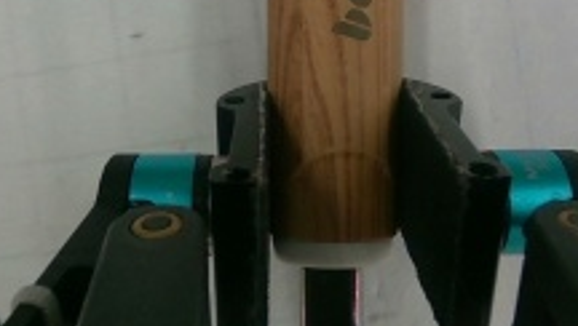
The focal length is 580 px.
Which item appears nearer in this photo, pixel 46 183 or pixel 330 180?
pixel 330 180

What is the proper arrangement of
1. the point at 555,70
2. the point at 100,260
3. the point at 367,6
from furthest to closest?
the point at 555,70 → the point at 367,6 → the point at 100,260

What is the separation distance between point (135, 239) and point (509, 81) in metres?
0.082

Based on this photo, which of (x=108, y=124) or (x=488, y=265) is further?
(x=108, y=124)

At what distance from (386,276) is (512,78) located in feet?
0.153

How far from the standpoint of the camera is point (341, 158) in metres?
0.087

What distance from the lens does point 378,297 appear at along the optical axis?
0.120m

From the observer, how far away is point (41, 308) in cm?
6.3

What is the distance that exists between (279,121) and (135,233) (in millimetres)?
30

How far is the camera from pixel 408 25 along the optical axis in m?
0.116

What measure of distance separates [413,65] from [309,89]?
0.038 meters

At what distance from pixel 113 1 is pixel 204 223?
0.235 ft

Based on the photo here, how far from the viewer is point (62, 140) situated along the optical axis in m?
0.124

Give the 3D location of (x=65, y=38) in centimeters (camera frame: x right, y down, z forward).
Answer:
(-4.8, -2.7, 12.2)

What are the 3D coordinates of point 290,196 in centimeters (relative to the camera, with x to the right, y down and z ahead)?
(0.0, 0.5, 8.9)

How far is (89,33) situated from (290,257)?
0.067m

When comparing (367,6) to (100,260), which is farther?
(367,6)

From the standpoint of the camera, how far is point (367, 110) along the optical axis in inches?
3.43

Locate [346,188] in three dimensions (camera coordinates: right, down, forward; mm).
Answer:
(8, 4, 88)

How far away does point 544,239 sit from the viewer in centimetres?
6.6

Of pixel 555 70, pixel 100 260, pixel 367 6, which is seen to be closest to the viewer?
pixel 100 260

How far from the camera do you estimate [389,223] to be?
3.55 inches

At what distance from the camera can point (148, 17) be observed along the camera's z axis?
0.394 ft
